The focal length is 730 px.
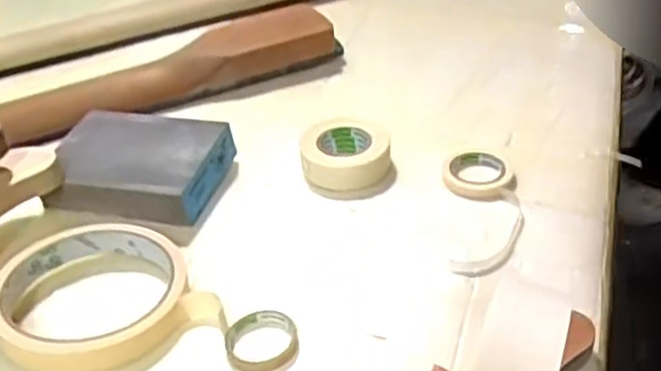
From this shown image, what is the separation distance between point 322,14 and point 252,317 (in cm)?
29.4

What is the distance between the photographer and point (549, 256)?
39.2cm

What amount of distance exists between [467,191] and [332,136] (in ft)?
0.315

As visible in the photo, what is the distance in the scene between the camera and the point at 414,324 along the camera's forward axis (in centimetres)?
36.0

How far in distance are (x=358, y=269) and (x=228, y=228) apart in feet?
0.283

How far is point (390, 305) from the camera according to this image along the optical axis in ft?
1.210

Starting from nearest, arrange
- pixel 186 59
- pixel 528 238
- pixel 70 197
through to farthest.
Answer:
1. pixel 528 238
2. pixel 70 197
3. pixel 186 59

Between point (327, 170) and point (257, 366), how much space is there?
14.1 centimetres

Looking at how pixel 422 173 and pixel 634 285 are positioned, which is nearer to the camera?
pixel 422 173

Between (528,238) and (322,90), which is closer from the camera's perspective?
(528,238)

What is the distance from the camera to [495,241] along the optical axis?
0.406 meters

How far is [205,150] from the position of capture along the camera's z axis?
449mm

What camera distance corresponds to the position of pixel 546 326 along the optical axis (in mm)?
226

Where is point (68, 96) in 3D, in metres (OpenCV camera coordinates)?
(-0.187, -0.064, 0.546)

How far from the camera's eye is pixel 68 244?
405 mm

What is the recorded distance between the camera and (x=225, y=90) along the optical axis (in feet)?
1.798

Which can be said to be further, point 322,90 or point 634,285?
point 634,285

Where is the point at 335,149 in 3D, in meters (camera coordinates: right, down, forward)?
(0.003, -0.023, 0.478)

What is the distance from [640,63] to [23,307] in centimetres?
157.4

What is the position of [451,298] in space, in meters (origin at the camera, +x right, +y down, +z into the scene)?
(0.062, 0.058, 0.371)

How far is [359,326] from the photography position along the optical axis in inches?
14.13

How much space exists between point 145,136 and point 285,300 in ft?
0.504

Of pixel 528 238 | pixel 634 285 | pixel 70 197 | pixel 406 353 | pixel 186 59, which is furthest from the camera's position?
pixel 634 285
